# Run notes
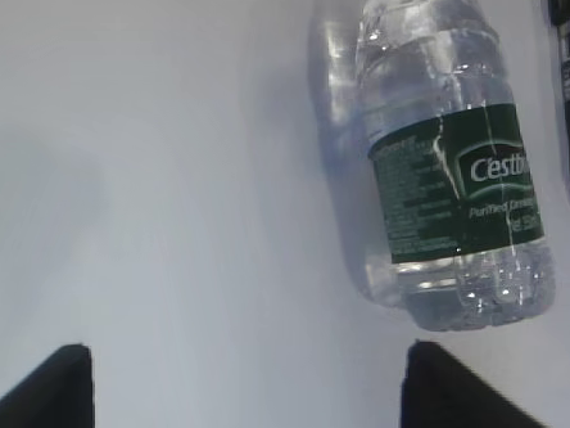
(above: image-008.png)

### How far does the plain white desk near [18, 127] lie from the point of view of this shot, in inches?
11.3 inches

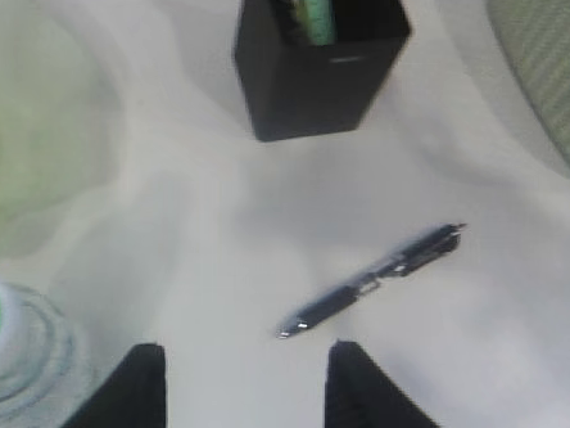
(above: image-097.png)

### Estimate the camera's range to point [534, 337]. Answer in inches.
16.2 inches

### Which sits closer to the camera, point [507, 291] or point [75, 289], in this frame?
point [75, 289]

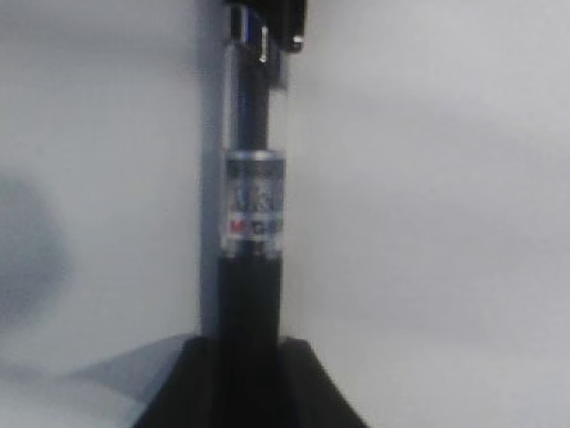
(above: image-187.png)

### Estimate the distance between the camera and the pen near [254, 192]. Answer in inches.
4.0 inches

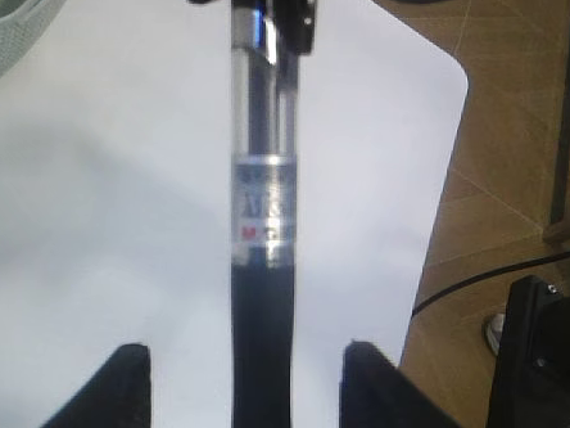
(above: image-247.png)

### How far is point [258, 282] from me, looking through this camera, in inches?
3.9 inches

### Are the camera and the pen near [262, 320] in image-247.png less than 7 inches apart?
yes

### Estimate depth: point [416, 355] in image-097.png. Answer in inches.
15.3 inches

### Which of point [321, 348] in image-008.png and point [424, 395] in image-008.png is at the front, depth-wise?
point [424, 395] in image-008.png

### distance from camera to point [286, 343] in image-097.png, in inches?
14.8 inches

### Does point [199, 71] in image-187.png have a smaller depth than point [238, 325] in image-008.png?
yes

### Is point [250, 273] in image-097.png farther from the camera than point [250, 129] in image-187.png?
yes

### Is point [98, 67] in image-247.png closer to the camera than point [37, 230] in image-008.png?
no

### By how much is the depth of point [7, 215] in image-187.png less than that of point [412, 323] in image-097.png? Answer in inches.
11.4 inches

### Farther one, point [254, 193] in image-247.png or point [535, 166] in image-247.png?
point [535, 166] in image-247.png

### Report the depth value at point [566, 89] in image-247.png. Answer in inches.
98.0 inches

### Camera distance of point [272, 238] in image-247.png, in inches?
3.9 inches

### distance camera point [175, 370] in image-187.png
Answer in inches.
4.1 inches

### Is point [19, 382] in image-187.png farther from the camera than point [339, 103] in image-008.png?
no

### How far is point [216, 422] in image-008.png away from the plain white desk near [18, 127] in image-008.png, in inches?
6.5 inches

